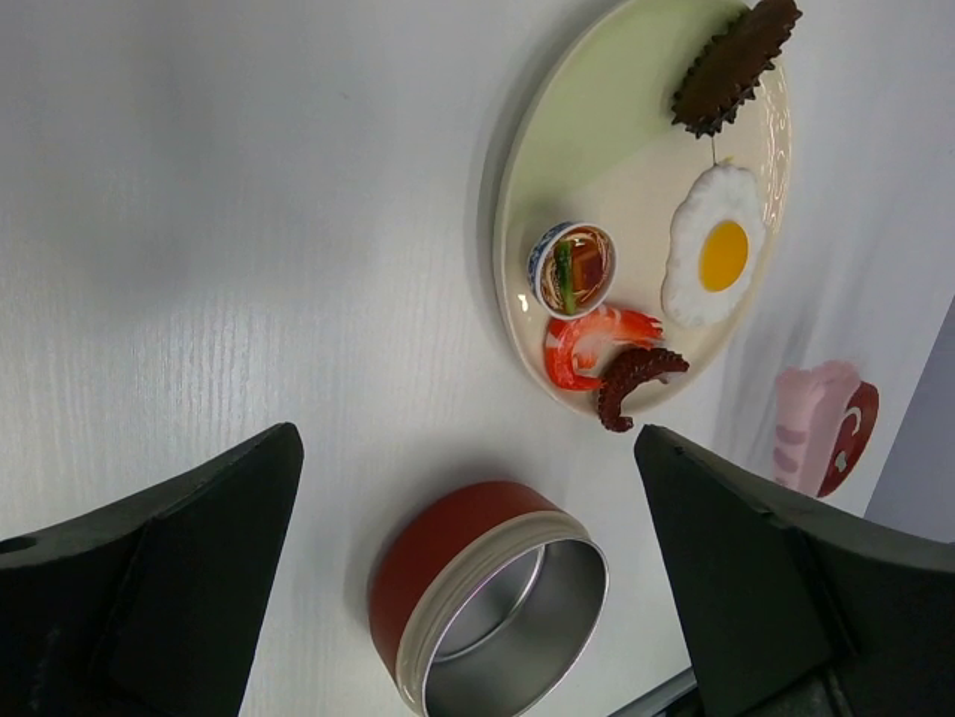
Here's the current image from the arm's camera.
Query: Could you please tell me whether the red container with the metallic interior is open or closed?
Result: Open, with no lid on
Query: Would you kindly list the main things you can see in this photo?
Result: There is a plate holding a fried egg, a shrimp, a tiny bowl of noodles and two dark brown food-like pieces, along with a red container, a pink and dark red item, and two black gripper fingers.
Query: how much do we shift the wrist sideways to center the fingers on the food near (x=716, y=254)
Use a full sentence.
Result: Laterally, the food near (x=716, y=254) lies away from the gripper tips by 13.1 cm to the right.
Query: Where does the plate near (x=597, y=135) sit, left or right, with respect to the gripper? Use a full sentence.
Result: To line up with the plate near (x=597, y=135), the gripper must shift right.
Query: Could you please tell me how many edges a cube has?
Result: Twelve edges
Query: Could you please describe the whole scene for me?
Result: A pale tabletop is seen from above, with a plate of toy-like food items towards the upper right and a red container with a metallic interior near the bottom. A pink and dark red item lies off to the right of the plate. Two black gripper fingers reach in from the lower left and lower right.
